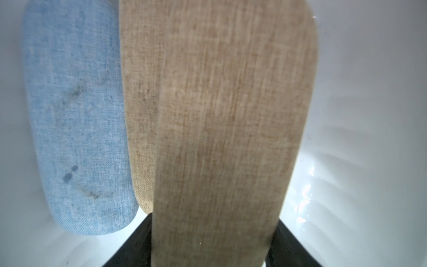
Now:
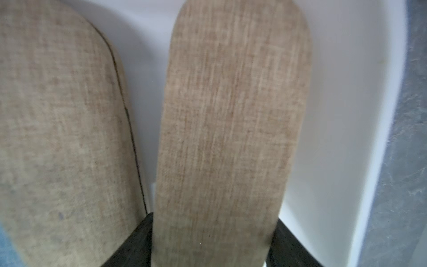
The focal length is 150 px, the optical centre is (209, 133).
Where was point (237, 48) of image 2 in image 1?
moved
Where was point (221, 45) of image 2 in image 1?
moved
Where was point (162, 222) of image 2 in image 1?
moved
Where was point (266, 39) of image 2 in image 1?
moved
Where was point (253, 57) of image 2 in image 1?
moved
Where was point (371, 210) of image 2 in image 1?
out of view
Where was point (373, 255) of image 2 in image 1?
out of view
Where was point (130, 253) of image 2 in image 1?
on the gripper
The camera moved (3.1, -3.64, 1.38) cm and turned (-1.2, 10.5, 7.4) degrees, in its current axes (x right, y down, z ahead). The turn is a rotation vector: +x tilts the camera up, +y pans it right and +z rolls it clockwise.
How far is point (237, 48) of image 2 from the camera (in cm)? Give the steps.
In image 1: it moved, so can't triangulate
Depth ≈ 5.8 cm
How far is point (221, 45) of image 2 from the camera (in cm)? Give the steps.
In image 1: it moved, so can't triangulate
Depth ≈ 5.8 cm
